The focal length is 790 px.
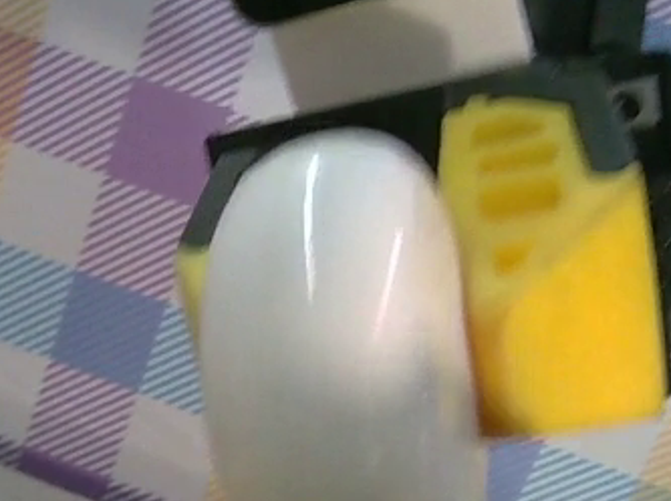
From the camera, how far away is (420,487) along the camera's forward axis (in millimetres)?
77

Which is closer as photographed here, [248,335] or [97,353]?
[248,335]

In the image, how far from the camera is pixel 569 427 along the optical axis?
94mm

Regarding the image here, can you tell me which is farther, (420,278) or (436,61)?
(436,61)

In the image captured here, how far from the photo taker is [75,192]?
0.689 metres

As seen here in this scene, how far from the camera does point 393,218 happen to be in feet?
0.265

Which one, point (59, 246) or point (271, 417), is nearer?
point (271, 417)

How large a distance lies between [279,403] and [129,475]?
0.686 m

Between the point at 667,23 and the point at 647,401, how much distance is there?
638mm

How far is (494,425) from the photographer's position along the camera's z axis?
0.295 feet

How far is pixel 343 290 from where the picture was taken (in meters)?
0.077

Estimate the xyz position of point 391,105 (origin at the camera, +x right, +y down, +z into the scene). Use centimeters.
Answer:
(1.1, -2.8, 15.9)

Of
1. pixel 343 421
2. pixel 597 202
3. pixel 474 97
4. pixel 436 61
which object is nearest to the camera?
pixel 343 421

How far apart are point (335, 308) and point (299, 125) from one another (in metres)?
0.091

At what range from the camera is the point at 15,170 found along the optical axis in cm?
69.0

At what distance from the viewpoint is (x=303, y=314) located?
2.99 inches

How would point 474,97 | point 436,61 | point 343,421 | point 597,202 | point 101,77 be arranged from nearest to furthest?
point 343,421
point 597,202
point 474,97
point 436,61
point 101,77

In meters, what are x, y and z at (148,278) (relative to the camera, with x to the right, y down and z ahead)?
(-0.166, 0.025, 0.694)

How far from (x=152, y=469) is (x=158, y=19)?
39.7 cm

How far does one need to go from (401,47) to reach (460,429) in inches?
4.06

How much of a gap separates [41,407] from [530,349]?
69.7 cm

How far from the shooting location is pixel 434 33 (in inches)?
6.59

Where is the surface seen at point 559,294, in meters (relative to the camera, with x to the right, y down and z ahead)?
(0.025, 0.005, 0.091)
